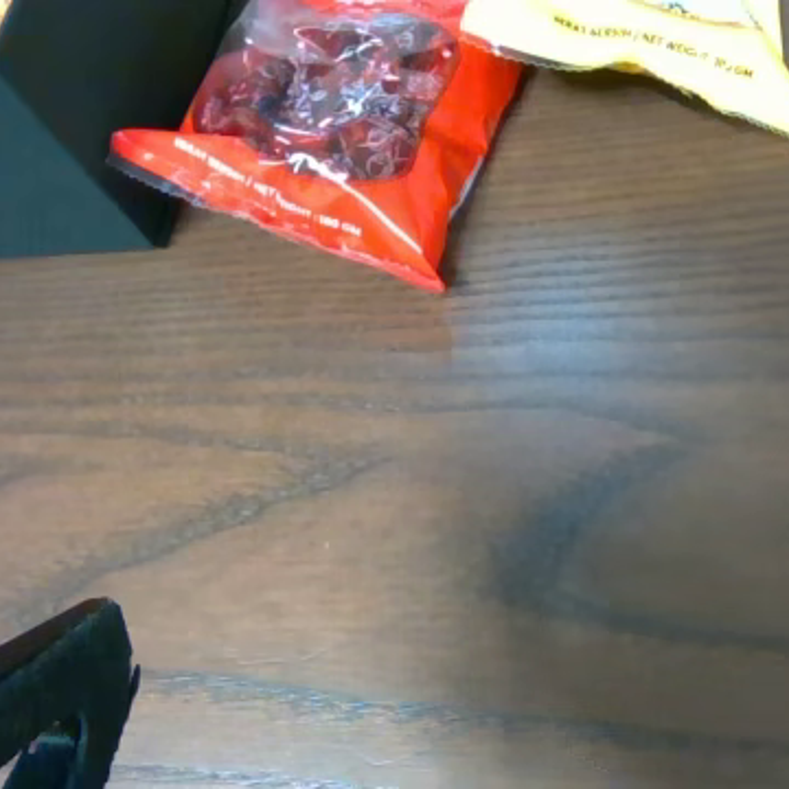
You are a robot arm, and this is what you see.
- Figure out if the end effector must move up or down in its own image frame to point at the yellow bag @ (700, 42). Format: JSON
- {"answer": "up"}
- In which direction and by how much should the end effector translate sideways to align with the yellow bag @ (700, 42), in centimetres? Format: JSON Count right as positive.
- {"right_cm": 6.9}
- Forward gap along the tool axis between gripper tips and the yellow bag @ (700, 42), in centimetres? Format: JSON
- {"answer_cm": 16.2}
